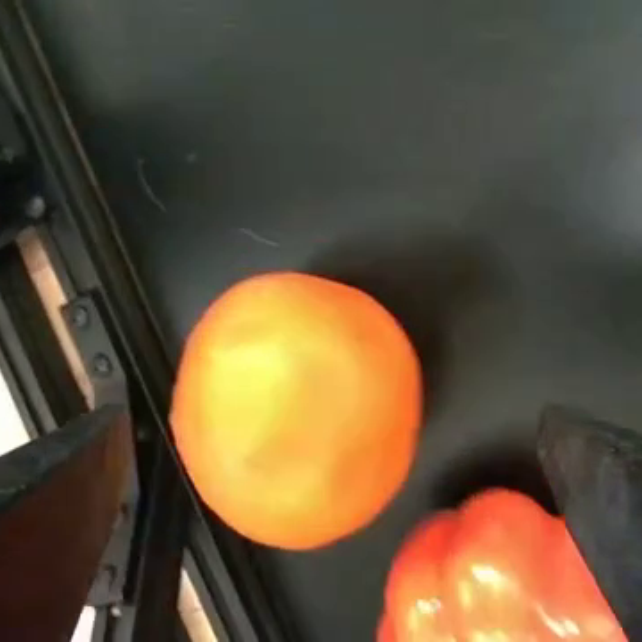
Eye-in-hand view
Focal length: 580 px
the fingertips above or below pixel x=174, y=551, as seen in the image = Above
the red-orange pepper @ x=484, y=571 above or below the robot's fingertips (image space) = Below
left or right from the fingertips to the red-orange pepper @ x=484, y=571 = Right
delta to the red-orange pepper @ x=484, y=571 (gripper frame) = Right 38 mm / down 48 mm / forward 15 mm
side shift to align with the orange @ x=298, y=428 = Left 7 mm
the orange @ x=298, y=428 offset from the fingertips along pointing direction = 26 mm
